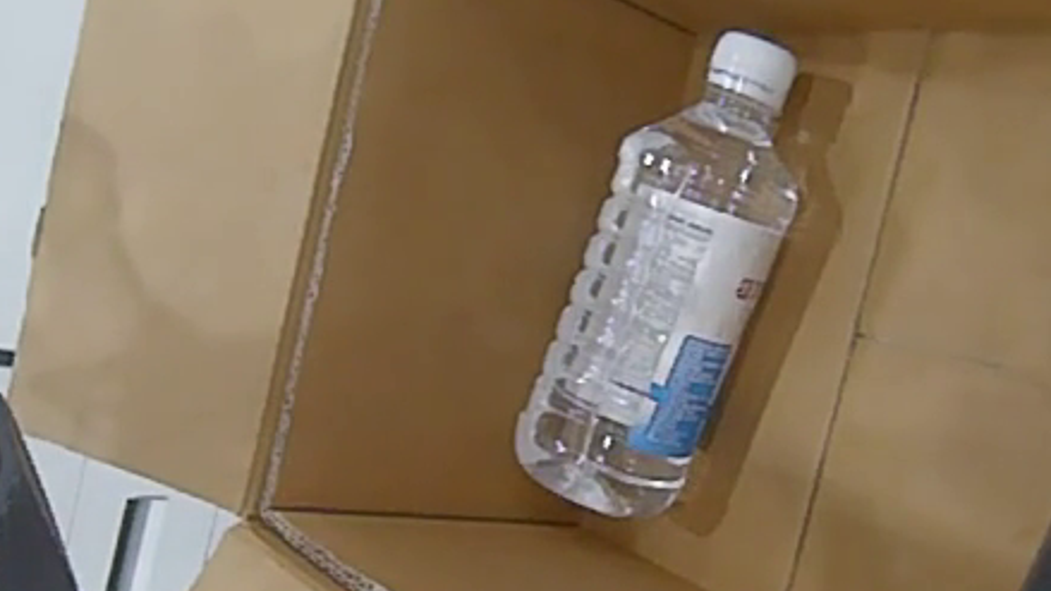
Is the bottle narrow enough for the robot's fingers, which open to 0.04 meters?
Answer:
no
Does the bottle have to shift right or left so it's in the horizontal middle of the photo?
Answer:
left
